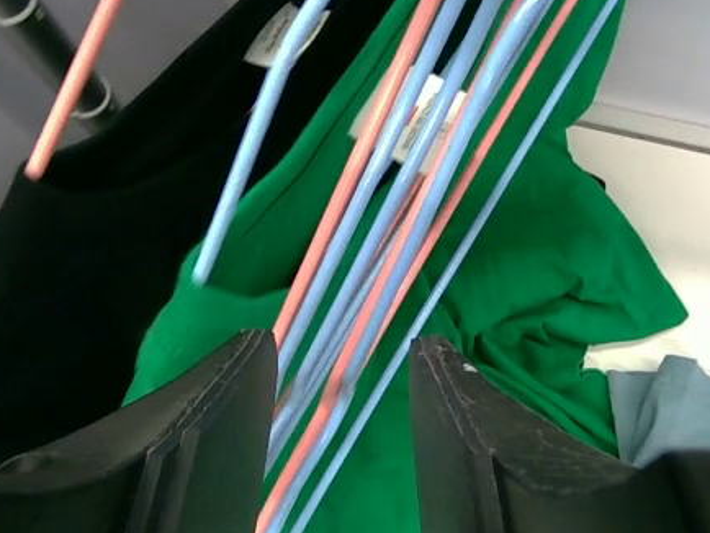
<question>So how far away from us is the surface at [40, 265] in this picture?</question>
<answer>approx. 7.3 inches</answer>
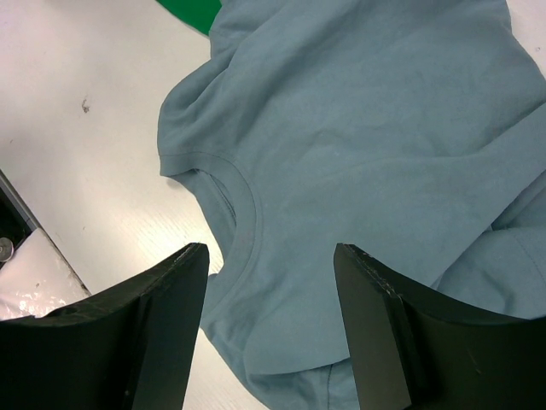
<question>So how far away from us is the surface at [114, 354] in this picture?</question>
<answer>approx. 2.6 inches</answer>
